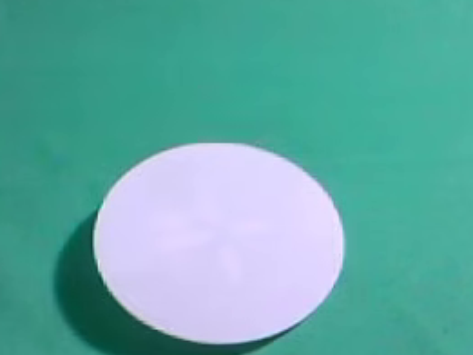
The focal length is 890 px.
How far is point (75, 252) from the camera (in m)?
0.434
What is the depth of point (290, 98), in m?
0.497
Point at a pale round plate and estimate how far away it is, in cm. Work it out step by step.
Pixel: (218, 243)
Edges: (93, 244), (343, 244)
Apparent size = 343 - 93 = 250 px
True size ≈ 11.8 cm
Distance = focal length × true size / apparent size = 890 × 11.8 / 250 = 42.0 cm
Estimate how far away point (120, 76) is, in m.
0.520
